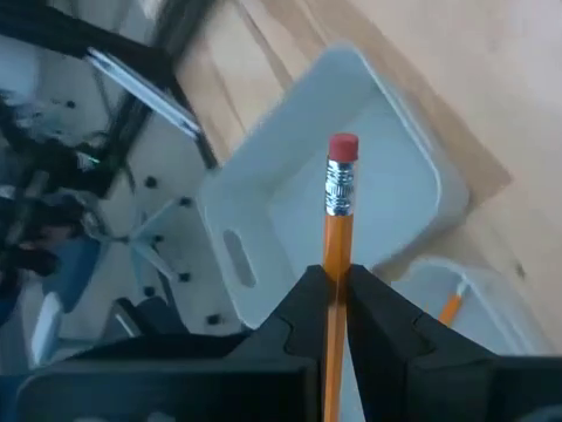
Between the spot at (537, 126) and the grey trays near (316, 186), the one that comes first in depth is the spot at (537, 126).
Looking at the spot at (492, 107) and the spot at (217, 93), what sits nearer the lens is the spot at (492, 107).
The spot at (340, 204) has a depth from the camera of 4 in.
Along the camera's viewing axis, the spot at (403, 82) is 12 in out.
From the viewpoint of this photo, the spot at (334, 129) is 13 in away.
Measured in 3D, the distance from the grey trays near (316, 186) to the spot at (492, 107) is 6 in.
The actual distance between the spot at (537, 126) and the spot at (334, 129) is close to 6 in.
